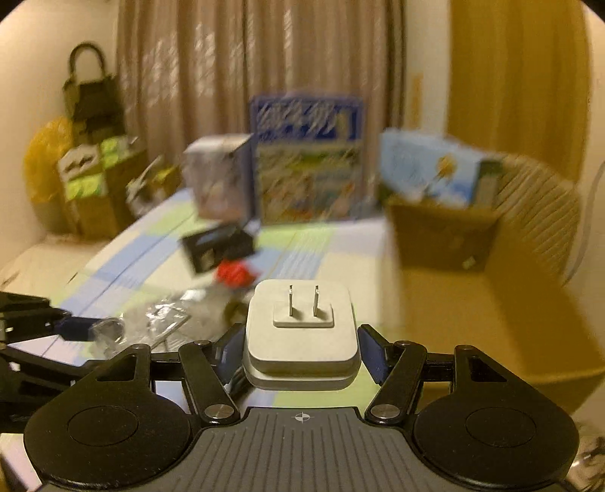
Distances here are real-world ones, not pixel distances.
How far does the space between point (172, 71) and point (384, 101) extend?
1288 mm

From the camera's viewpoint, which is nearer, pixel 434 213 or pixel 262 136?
pixel 434 213

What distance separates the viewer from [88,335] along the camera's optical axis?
0.533ft

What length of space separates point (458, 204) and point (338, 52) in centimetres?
121.5

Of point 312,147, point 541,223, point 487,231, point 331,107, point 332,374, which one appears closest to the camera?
point 332,374

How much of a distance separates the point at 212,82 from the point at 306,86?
56.5 centimetres

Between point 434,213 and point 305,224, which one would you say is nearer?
point 434,213

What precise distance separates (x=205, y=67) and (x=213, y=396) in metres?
1.825

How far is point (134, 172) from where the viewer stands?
1.219m

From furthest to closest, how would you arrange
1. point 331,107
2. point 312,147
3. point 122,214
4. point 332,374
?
1. point 122,214
2. point 312,147
3. point 331,107
4. point 332,374

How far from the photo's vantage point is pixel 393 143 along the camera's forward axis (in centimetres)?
60.5

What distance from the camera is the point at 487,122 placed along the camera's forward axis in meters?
0.557

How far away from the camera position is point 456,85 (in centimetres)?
53.2

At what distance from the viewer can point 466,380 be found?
0.209 ft

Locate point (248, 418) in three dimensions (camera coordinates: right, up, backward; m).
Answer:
(-0.012, -0.034, -0.055)

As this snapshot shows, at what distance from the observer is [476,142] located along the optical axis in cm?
59.5

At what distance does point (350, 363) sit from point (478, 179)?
1.626 ft

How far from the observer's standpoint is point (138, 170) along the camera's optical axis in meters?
1.253

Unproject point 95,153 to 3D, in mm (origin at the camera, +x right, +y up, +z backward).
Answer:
(-1236, 647, -1269)

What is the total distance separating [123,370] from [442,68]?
0.872 m

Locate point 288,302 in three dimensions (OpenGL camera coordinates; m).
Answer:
(-0.007, -0.019, -0.136)

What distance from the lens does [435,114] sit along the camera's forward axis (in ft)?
2.256

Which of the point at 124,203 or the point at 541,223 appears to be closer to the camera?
the point at 541,223
